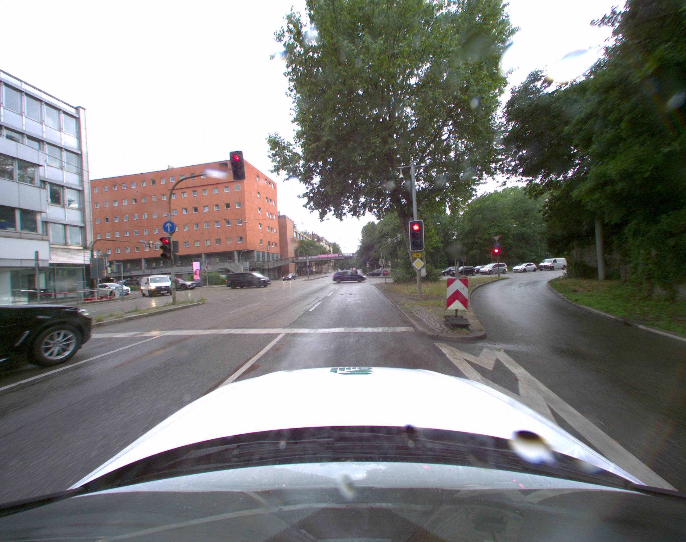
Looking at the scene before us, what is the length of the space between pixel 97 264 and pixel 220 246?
39.8 m

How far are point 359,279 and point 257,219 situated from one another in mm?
41658

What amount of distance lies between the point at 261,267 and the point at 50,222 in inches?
1427

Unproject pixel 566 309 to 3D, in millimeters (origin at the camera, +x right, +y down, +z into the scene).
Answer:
(8243, 1499, 9674)

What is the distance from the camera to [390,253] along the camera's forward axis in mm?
70203

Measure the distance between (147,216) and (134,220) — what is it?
12.1 ft

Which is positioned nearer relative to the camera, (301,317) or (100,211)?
(301,317)

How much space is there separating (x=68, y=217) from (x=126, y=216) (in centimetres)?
4955

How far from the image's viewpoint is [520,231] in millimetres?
59819

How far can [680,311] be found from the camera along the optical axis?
24.2 ft

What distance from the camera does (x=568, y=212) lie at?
17.8 meters

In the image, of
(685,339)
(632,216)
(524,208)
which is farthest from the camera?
(524,208)

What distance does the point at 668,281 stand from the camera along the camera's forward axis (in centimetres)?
924

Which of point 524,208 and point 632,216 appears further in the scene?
point 524,208

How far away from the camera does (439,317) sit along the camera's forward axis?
6.79 m

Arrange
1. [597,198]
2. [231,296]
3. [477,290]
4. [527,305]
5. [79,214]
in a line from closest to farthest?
[597,198], [527,305], [477,290], [231,296], [79,214]

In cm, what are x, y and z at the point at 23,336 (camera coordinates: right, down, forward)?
(-509, 104, 402)

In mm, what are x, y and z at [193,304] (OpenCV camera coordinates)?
(-7734, 1723, 12853)

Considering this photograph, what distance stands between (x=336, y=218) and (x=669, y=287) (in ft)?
72.2

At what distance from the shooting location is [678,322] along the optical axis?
659cm

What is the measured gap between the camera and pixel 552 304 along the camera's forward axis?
35.7ft

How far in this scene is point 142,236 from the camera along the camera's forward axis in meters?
62.7
